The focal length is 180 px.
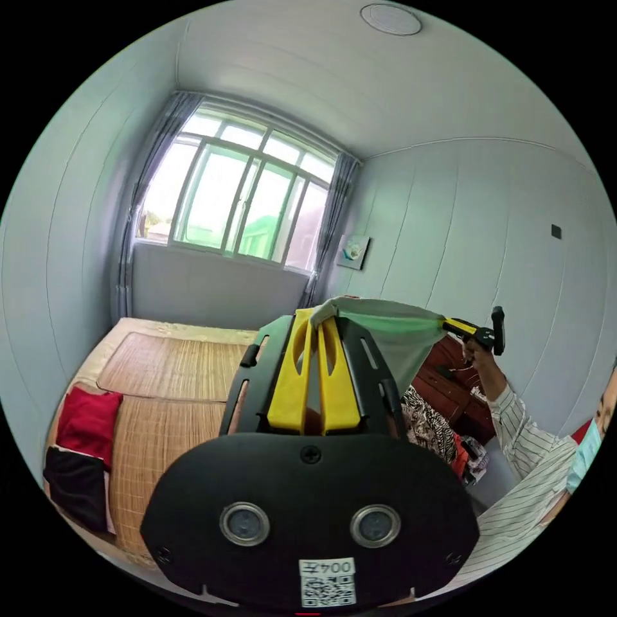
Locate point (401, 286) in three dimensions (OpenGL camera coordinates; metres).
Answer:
(1.037, 0.319, -1.913)

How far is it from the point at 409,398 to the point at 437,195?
210.6 centimetres

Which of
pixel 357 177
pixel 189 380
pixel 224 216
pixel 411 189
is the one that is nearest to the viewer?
pixel 189 380

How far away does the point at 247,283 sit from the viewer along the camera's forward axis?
2.526 m

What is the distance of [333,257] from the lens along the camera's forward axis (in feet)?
9.755

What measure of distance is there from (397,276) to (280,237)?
1.785 m

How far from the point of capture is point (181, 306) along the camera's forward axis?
7.025 ft

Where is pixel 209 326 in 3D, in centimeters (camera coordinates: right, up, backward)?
(-149.2, -17.5, -241.8)

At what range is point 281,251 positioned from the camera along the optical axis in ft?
8.910

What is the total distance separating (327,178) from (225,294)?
2498mm

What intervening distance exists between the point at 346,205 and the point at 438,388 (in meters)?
2.929

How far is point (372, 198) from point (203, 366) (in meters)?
2.994

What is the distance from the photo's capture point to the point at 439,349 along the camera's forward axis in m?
1.397

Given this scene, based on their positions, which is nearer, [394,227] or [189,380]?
[189,380]

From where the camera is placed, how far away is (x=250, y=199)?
7.183 feet

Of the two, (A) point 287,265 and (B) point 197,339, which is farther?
(A) point 287,265

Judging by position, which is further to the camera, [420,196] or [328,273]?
[328,273]

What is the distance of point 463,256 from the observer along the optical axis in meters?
1.310

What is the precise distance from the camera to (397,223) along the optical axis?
77.73 inches

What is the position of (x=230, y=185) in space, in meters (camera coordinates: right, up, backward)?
(-1.108, 1.772, -1.984)

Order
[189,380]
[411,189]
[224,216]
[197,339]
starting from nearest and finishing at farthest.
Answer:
[189,380]
[197,339]
[411,189]
[224,216]

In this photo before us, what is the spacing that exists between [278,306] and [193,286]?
1336 mm

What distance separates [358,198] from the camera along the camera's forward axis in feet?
8.538
